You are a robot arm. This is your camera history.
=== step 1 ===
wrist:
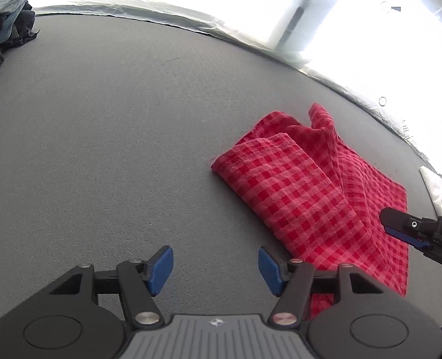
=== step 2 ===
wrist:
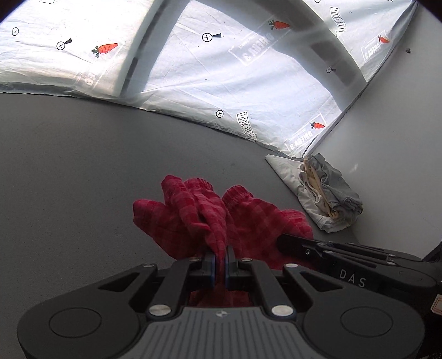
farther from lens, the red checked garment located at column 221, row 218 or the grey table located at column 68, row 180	the grey table
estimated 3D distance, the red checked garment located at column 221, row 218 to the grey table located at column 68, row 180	28 cm
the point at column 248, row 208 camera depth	20 cm
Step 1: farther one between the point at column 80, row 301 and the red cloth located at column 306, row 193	the red cloth located at column 306, row 193
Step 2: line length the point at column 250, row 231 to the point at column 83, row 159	33 cm
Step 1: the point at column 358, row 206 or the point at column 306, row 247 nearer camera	the point at column 306, row 247
